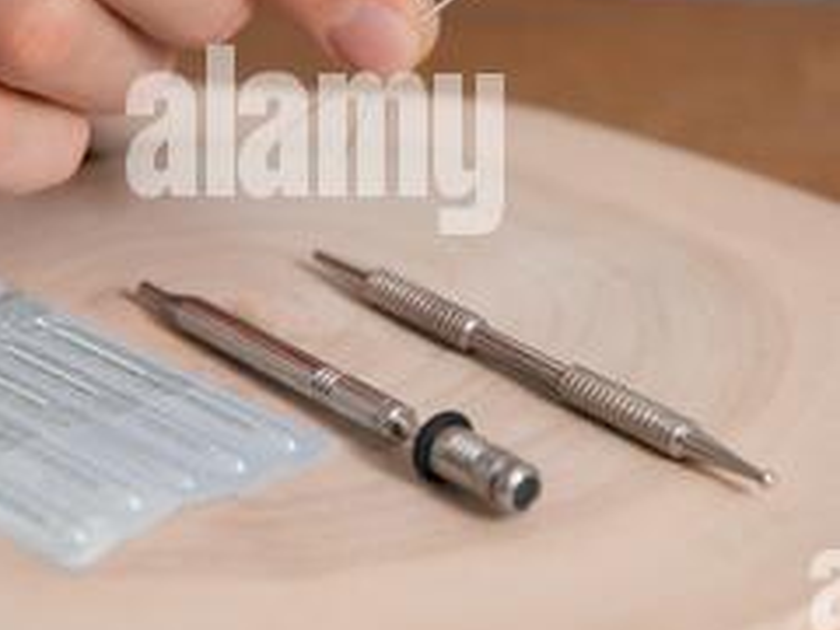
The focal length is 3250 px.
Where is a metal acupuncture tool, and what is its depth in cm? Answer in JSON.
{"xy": [540, 369], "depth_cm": 50.2}
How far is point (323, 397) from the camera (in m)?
0.496
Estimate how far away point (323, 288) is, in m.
0.541
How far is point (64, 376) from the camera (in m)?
0.504
